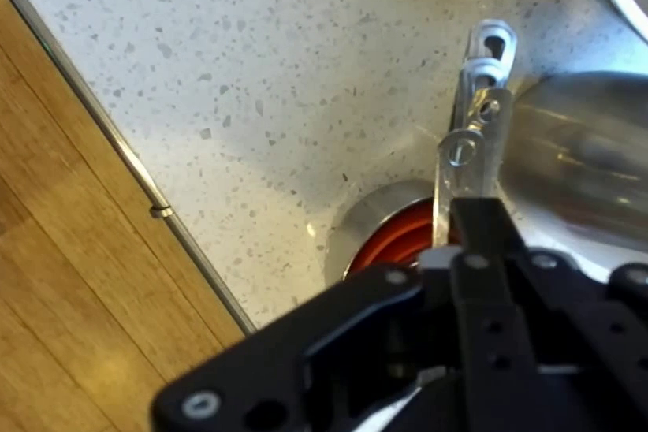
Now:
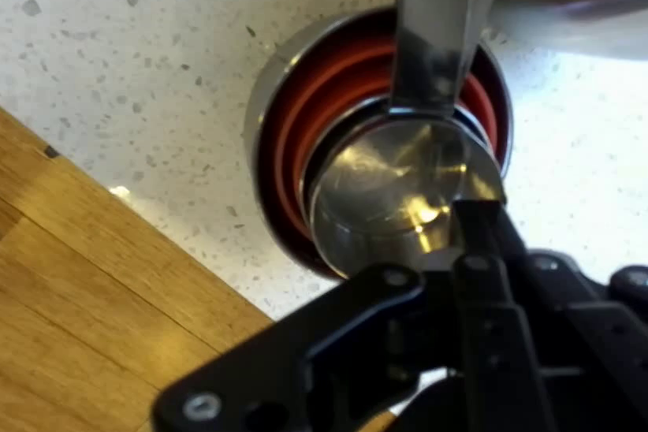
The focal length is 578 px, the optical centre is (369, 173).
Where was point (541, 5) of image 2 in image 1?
[552, 216]
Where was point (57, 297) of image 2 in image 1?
[37, 301]
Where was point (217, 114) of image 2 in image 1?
[305, 229]
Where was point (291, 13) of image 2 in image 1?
[375, 170]
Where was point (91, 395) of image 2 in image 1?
[38, 405]
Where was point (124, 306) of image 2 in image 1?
[97, 324]
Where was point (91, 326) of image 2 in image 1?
[59, 336]
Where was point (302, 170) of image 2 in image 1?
hidden
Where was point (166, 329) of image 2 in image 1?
[130, 357]
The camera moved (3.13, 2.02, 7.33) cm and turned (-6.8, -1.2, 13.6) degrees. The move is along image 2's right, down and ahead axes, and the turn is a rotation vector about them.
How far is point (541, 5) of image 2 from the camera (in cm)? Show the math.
Same point in image 1: (552, 216)
Lens distortion: small
Without the rotation = (552, 216) rotated by (6.8, 1.2, -13.6) degrees = (563, 102)
Disparity in y = 102 - 5 = 97 px
Pixels from centre = 102 - 173 = -71 px
Depth = (focal length × move down - pixels from centre × move ahead) / disparity = (578 × 2.02 - (-71) × 7.33) / 97 = (1167.56 - (-520.43)) / 97 = 1687.99 / 97 = 17.4 cm
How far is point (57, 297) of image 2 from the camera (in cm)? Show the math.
Same point in image 1: (37, 301)
Lens distortion: small
Without the rotation = (37, 301) rotated by (6.8, 1.2, -13.6) degrees = (91, 300)
Disparity in x = 91 - 57 = 34 px
Pixels from centre = 91 - 369 = -278 px
Depth = (focal length × move right - pixels from centre × move ahead) / disparity = (578 × 3.13 - (-278) × 7.33) / 34 = (1809.14 - (-2037.74)) / 34 = 3846.88 / 34 = 113.1 cm
